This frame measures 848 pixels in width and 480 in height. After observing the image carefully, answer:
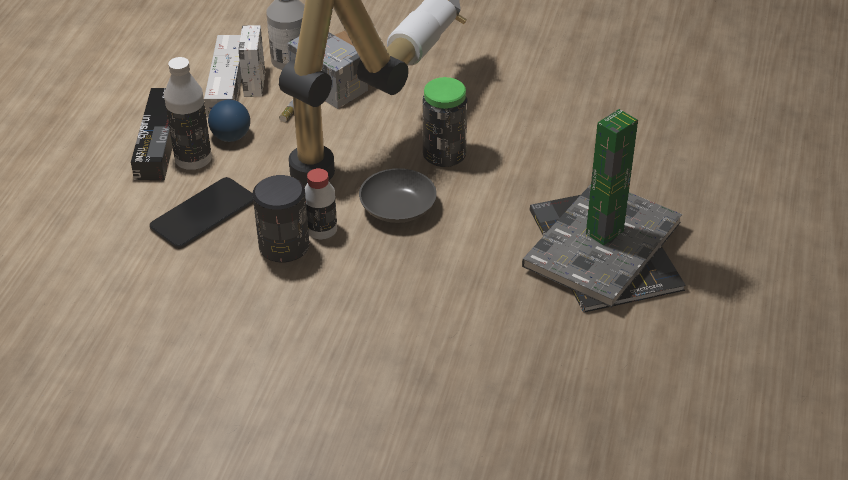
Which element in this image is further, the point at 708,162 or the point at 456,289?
the point at 708,162

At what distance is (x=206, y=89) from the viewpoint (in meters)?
2.21

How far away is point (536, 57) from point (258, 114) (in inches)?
19.28

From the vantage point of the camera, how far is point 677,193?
2.08 meters

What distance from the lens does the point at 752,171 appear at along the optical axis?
211.2 centimetres

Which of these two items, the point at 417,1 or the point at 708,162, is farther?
the point at 417,1

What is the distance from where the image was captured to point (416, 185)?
6.797 ft

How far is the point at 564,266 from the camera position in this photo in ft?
6.30

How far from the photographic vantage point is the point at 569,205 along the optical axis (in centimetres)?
203.9

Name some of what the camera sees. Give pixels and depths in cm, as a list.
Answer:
- ball (229, 120): 212.4 cm
- can (281, 218): 190.4 cm

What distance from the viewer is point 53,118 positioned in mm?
2217

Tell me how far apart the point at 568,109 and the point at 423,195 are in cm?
32.7

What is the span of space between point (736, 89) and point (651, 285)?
1.688 ft

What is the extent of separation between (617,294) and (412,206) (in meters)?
0.35

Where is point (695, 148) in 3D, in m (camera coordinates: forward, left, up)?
(2.154, -0.430, 0.145)

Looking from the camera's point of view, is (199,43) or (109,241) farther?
(199,43)

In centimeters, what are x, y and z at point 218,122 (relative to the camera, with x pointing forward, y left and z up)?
(212.6, 32.1, 18.4)

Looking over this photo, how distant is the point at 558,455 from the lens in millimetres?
1709
